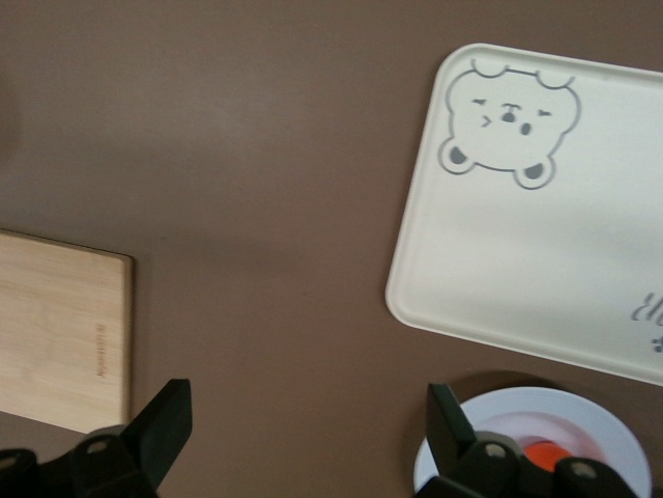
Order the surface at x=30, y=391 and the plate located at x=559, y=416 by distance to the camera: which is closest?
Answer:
the plate located at x=559, y=416
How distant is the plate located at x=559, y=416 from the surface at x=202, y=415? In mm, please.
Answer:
393 mm
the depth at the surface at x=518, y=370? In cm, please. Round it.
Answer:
41 cm
